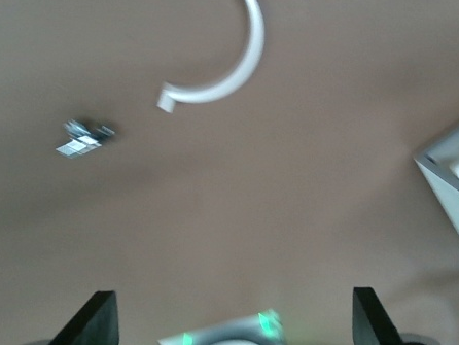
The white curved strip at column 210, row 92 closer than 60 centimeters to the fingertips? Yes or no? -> Yes.
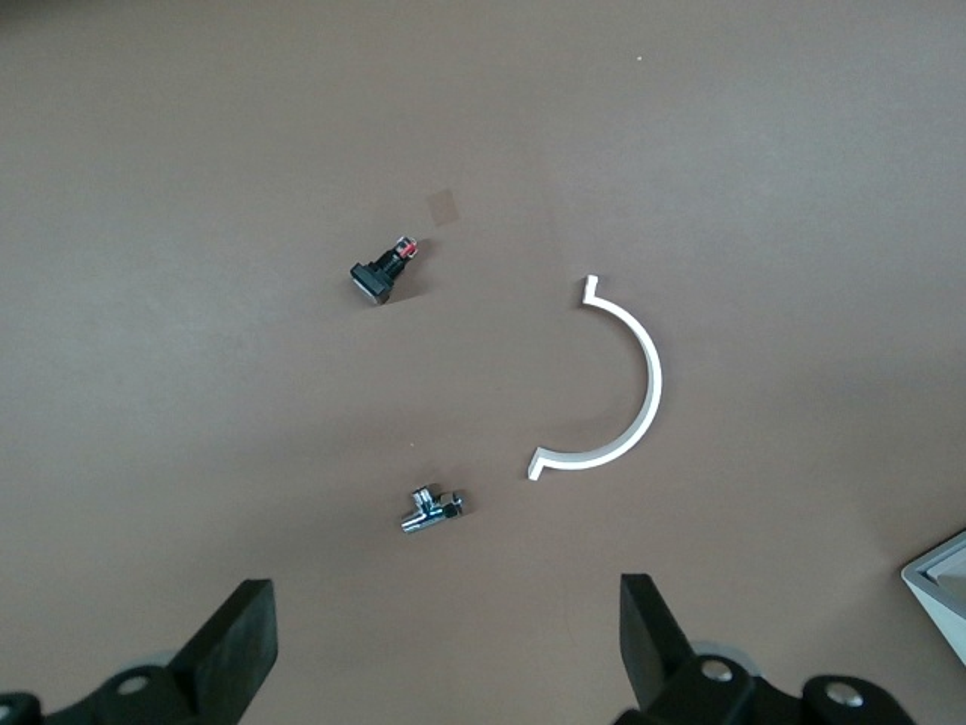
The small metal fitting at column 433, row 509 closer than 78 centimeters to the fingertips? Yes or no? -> Yes.
